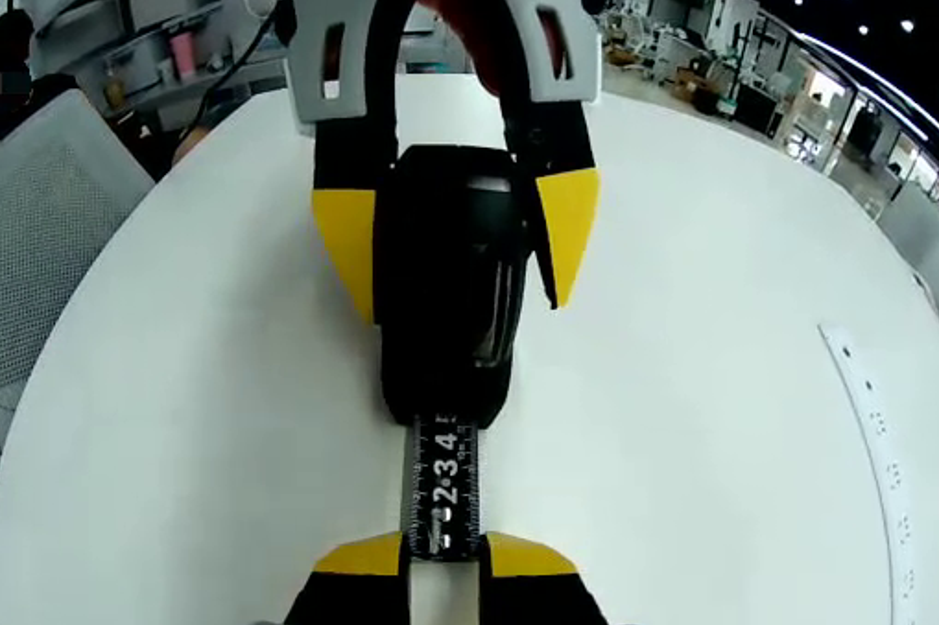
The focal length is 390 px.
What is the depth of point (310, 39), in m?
0.087
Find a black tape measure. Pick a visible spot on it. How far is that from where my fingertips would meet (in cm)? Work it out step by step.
Where the fingertips would meet: pixel (461, 530), depth ≈ 12.5 cm
Black tape measure: pixel (445, 467), depth ≈ 12.7 cm
Forward = object depth - fingertip depth = 12.7 - 12.5 = 0.2 cm
Right of the fingertips ≈ -0.5 cm
Down from the fingertips ≈ -2.3 cm
Total distance = sqrt(forward^2 + right^2 + down^2) = sqrt(0.2^2 + (-0.5)^2 + (-2.3)^2) = 2.4 cm
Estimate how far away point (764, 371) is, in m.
0.173
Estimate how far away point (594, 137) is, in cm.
33.3
